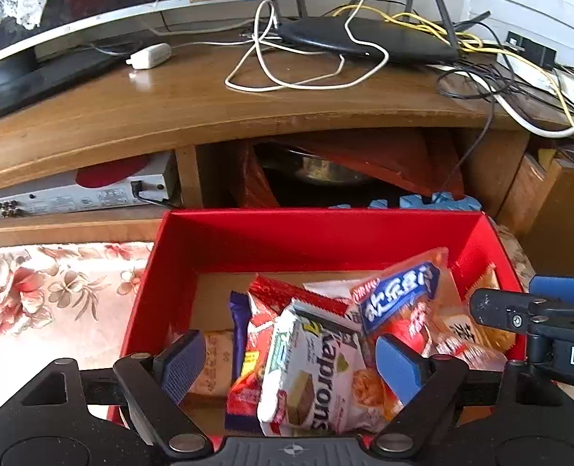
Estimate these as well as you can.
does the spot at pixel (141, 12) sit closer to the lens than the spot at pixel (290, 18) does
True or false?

true

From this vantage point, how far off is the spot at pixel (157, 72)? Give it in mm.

about 388 mm

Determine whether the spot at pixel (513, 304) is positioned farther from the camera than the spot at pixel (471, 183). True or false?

false

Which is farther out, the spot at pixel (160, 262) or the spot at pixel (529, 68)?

the spot at pixel (529, 68)

